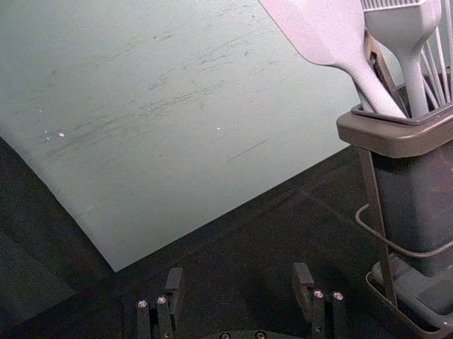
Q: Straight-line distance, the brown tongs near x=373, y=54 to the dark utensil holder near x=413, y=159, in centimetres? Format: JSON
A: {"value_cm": 6.0}
